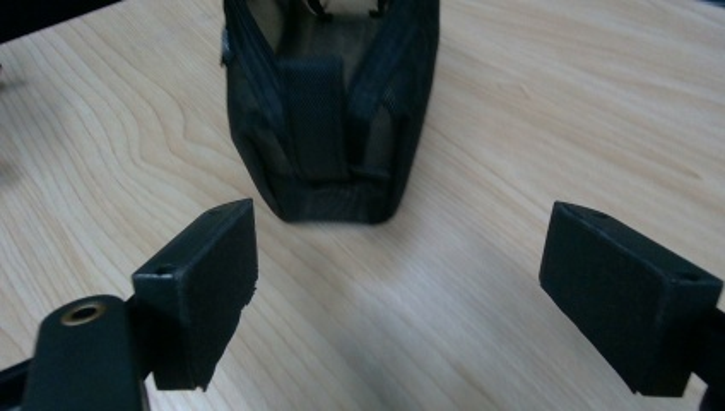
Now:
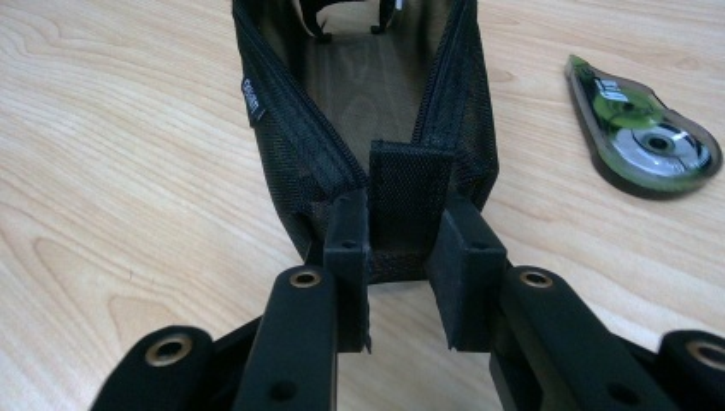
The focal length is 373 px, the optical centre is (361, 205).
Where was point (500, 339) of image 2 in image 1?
on the gripper
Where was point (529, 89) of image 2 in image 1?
out of view
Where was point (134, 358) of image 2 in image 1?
on the gripper
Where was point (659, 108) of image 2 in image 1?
out of view
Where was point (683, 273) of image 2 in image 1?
out of view
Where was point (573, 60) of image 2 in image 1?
out of view
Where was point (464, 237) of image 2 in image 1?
on the gripper
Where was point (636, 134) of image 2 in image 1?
out of view
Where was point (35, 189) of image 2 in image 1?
out of view
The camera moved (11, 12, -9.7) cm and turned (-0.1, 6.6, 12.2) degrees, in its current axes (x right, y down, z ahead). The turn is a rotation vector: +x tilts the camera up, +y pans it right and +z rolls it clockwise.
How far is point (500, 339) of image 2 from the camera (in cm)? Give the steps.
Same point in image 1: it moves with the camera, so can't triangulate
Depth by eye ~ 7.5 cm
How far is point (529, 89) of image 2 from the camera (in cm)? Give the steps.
Same point in image 1: out of view, so can't triangulate
Depth by eye ~ 22.0 cm
